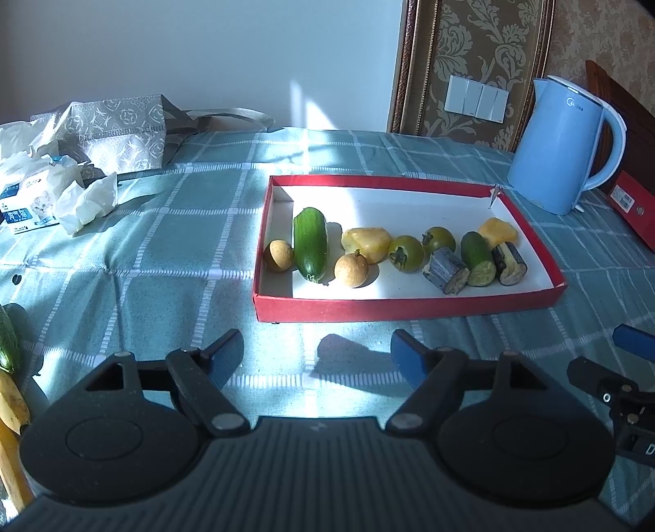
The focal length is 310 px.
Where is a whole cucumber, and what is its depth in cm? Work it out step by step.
Pixel: (310, 243)
Edge pixels: (293, 245), (328, 244)
Size in pixels = √((328 − 293)² + (245 − 244)²) = 35 px
Physical size ≈ 3.1 cm
Distance from the camera = focal length × physical size ÷ size in pixels = 310 × 3.1 ÷ 35 = 27.5 cm
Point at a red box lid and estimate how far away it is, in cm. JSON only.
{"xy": [409, 308], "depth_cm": 23.3}
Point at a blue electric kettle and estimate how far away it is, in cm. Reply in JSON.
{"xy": [561, 151], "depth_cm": 35.9}
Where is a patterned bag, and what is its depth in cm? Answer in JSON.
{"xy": [119, 131], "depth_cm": 37.2}
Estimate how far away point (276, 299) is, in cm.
21.5
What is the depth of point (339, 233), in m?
0.32
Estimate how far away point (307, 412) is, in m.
0.19
